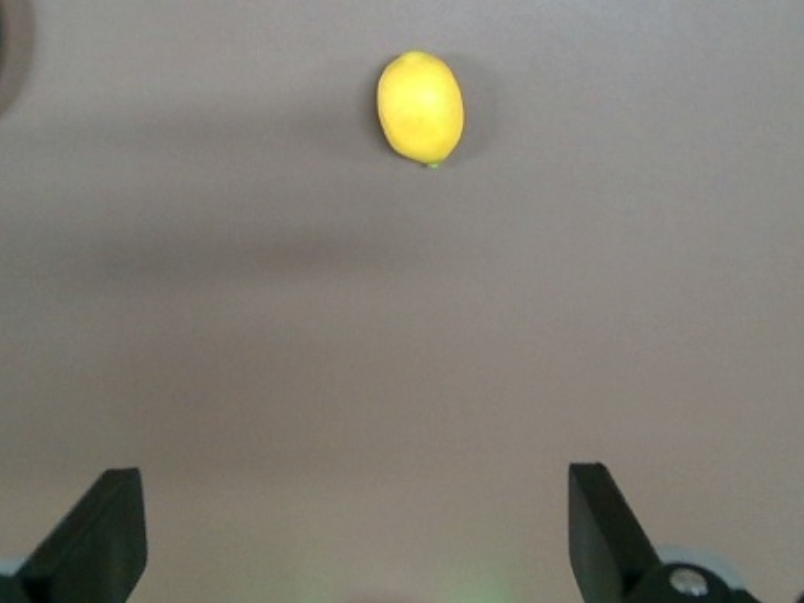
With the gripper as reference, the lemon at pixel (420, 101) sits to the right.
Moving straight along its axis, the tool tip reaches the level of the lemon at pixel (420, 101) after 37.5 centimeters.
Seen from the hand camera, aiming at the lemon at pixel (420, 101) calls for a shift up.
